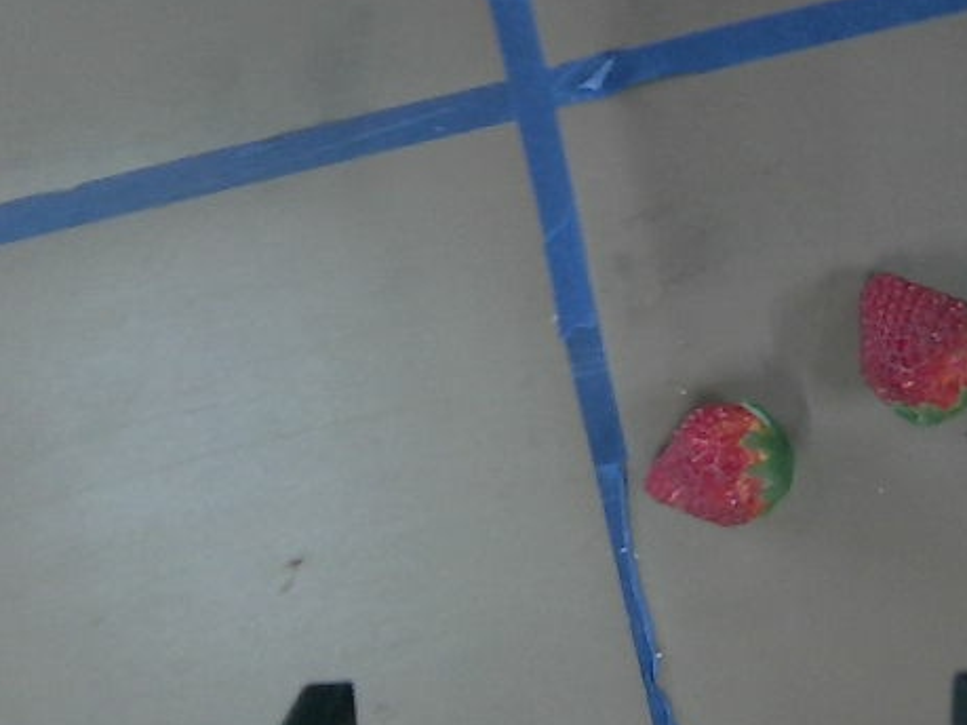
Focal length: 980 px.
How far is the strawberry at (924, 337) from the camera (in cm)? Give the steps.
Real size: about 3.4 cm
Edges: (924, 287), (924, 424)
Size in the image = 424 - 287 = 137 px
Distance from the camera = focal length * real size / size in the image = 980 * 3.4 / 137 = 24.3 cm
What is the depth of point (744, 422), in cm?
24.9
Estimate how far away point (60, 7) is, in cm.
23.2
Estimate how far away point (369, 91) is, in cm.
24.0
